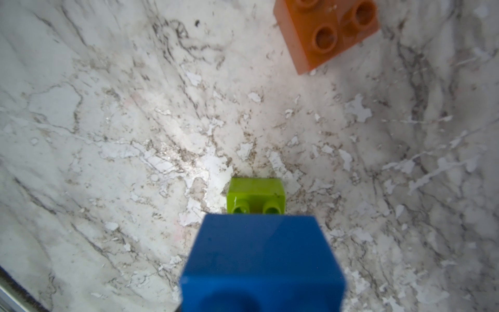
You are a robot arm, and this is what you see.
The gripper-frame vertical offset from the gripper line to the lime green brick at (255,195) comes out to 2.7 centimetres up.
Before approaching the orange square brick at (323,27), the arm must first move 2.7 centimetres to the right and 9.9 centimetres up.
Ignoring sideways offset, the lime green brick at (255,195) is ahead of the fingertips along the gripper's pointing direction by 1.3 centimetres.
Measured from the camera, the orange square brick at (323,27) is 6.8 centimetres away.
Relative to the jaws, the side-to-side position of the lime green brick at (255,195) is 0.2 centimetres to the right.
